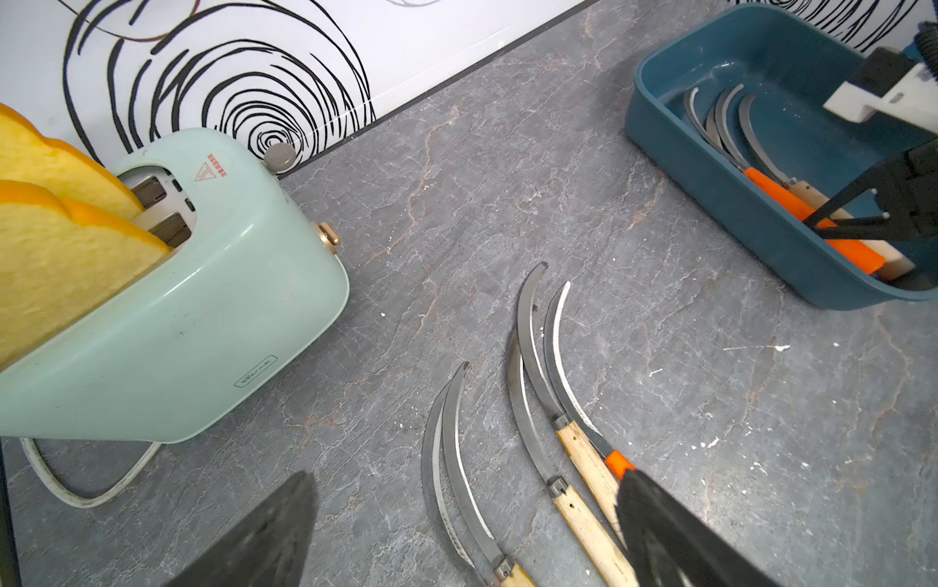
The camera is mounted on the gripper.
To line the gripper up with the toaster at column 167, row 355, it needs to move 20.5 cm left.
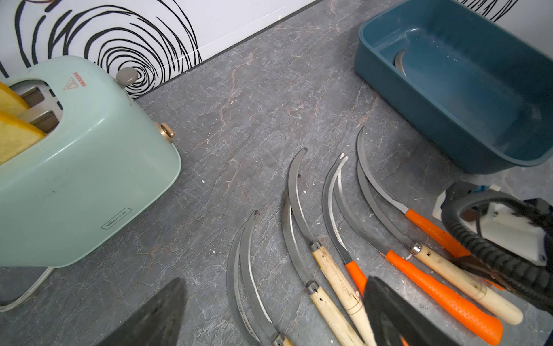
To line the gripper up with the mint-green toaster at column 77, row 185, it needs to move 20.8 cm left.
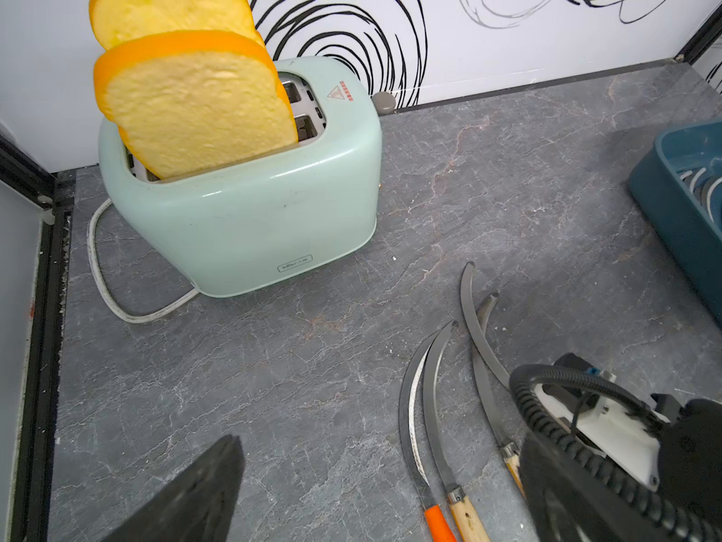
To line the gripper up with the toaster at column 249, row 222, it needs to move 10.9 cm left.
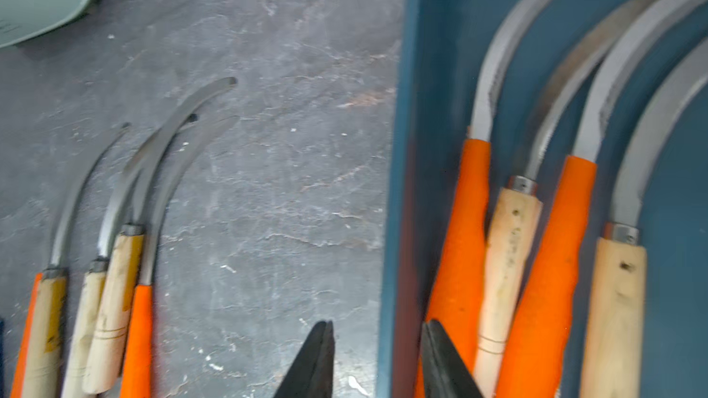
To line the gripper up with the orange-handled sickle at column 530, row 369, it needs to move 7.9 cm right.
